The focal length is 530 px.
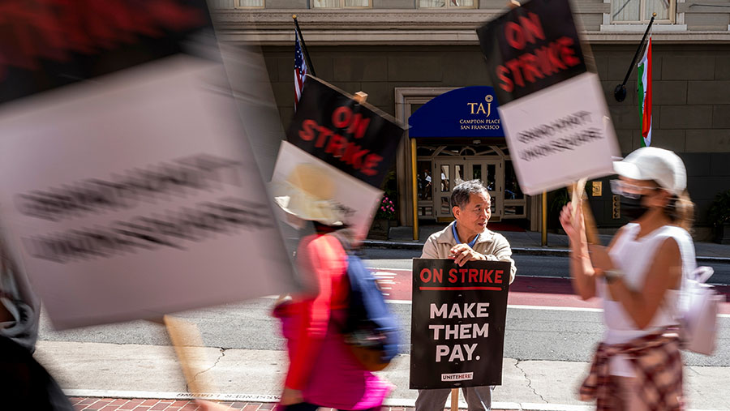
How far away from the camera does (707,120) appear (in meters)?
15.9

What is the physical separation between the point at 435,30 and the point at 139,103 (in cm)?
1607

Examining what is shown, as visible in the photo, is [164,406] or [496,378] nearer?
[496,378]

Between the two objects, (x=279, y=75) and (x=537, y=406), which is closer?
(x=537, y=406)

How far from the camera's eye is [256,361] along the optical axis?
530 centimetres

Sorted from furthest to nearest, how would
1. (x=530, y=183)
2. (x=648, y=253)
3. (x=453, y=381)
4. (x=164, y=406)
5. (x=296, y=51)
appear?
(x=296, y=51) > (x=164, y=406) > (x=453, y=381) > (x=530, y=183) > (x=648, y=253)

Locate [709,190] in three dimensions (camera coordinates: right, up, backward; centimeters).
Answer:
(1042, 47, -1593)

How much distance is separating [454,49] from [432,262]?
1428 centimetres

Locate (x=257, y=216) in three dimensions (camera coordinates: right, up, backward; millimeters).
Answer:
(-245, -26, -1200)

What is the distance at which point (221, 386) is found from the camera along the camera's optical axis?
465cm

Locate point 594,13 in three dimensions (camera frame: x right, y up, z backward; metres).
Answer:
(6.89, 5.78, -15.82)

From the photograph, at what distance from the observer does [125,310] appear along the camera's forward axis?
1.27 m

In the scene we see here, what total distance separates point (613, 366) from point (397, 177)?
1419 centimetres

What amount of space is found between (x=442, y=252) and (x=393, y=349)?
1255 mm

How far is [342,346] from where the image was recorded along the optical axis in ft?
7.54

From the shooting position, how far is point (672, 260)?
2195mm

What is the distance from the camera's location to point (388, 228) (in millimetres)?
15266

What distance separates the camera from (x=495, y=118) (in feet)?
47.9

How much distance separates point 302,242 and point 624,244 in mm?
1475

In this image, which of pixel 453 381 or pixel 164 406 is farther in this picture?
pixel 164 406

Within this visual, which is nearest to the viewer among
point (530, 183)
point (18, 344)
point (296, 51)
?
point (18, 344)

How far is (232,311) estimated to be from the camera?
23.6ft

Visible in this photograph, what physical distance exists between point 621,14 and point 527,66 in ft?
52.5
